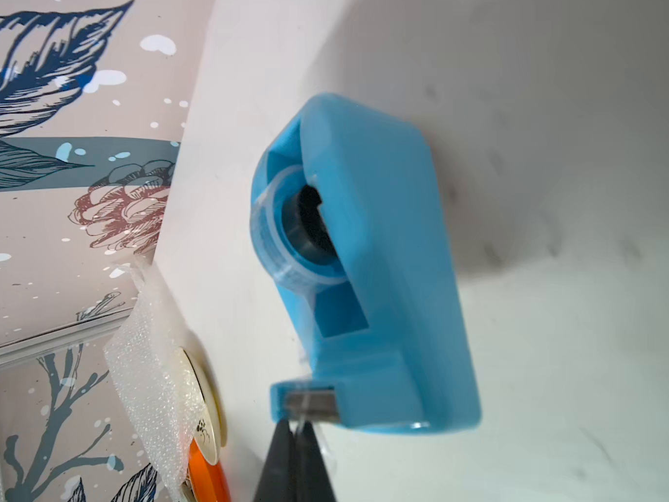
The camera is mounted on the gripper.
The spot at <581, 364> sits 10.8 cm from the camera.
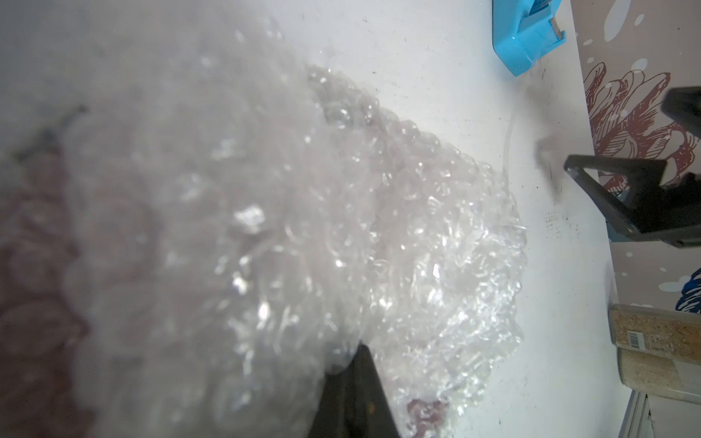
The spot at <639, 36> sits 41.4 cm from the camera.
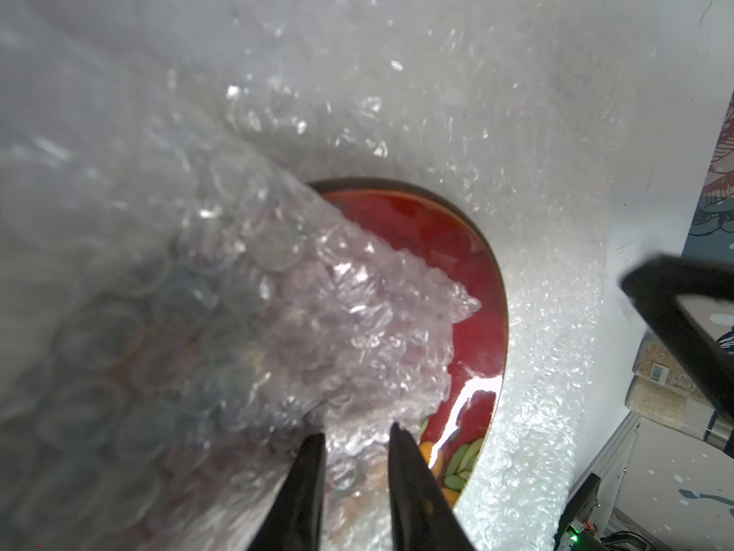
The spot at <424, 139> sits 10.0 cm from the camera.
